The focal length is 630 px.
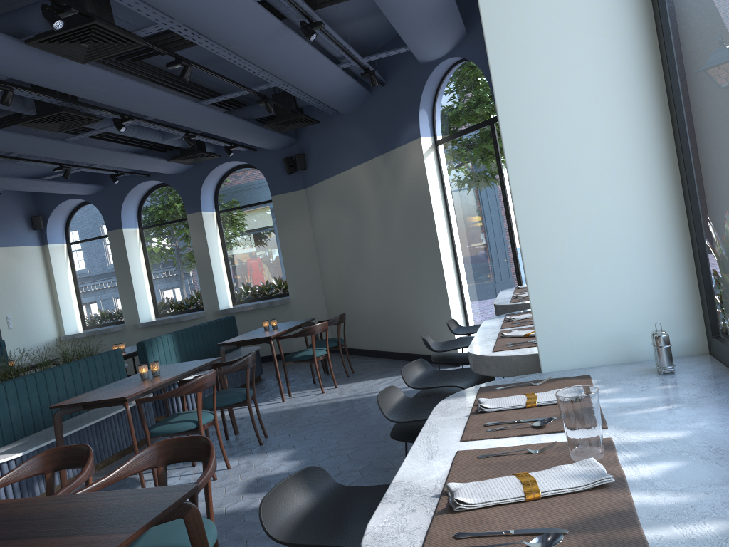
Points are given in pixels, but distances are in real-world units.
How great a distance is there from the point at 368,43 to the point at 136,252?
6.20m

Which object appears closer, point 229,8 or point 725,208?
point 725,208

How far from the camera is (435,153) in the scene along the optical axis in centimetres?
735

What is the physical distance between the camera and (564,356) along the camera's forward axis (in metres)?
1.95

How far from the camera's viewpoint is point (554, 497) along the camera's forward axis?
1.05 m

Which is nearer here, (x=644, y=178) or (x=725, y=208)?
(x=725, y=208)

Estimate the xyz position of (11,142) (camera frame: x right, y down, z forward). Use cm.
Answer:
(-396, -147, 708)

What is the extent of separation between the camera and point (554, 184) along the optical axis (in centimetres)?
192

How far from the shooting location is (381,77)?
7.45 metres

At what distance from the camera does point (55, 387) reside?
5734mm

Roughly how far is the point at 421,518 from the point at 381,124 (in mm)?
7212

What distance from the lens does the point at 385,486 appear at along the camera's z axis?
6.25ft

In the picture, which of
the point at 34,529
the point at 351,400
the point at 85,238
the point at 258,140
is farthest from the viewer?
the point at 85,238

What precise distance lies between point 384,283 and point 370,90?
2.51m

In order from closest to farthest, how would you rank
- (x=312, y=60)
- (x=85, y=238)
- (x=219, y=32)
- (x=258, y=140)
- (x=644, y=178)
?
(x=644, y=178), (x=219, y=32), (x=312, y=60), (x=258, y=140), (x=85, y=238)

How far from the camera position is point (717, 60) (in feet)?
4.57

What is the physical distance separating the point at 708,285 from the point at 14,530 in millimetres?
2326

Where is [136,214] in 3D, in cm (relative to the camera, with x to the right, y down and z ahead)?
(-416, -108, 1150)

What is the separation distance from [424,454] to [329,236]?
8361 mm

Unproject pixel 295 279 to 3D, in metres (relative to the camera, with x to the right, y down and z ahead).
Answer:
(-1.12, 0.10, 10.31)

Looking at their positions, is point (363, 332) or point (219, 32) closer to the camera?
point (219, 32)

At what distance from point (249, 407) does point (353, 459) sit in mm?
1246

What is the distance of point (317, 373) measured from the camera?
7.18m
